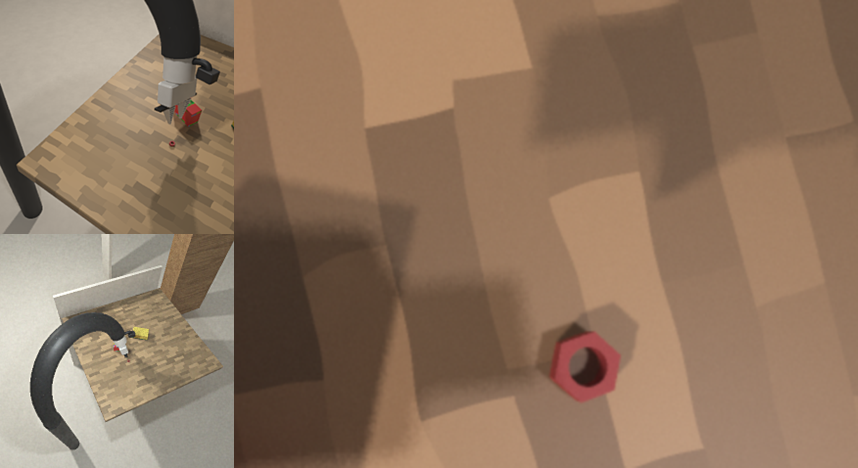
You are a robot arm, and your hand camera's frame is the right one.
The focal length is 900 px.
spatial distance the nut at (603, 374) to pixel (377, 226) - 0.06 m
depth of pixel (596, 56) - 0.20 m
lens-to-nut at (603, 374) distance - 0.19 m
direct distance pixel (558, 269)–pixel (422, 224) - 0.03 m
